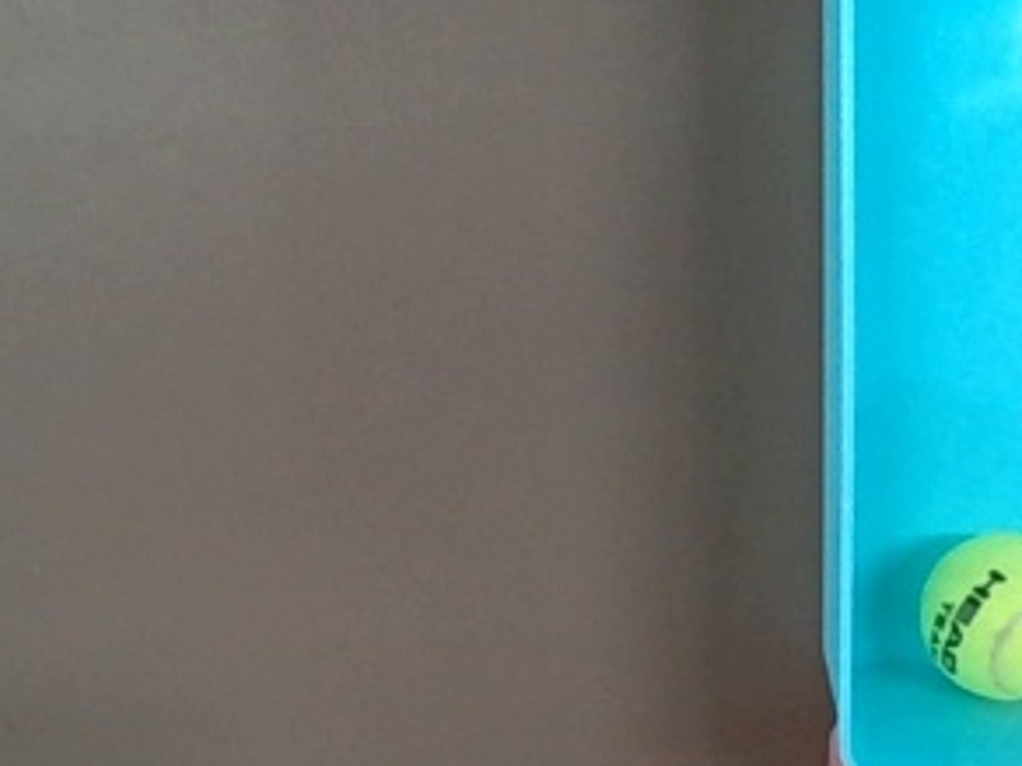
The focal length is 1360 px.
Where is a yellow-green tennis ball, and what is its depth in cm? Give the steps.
Pixel: (1006, 592)
Endpoints: (1008, 533), (1008, 697)
Size in the image = 697 - 533 = 164 px
Actual size: about 6.5 cm
Distance = focal length * actual size / size in the image = 1360 * 6.5 / 164 = 53.9 cm
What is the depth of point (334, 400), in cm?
57.1
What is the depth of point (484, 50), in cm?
54.1
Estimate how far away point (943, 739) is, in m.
0.51
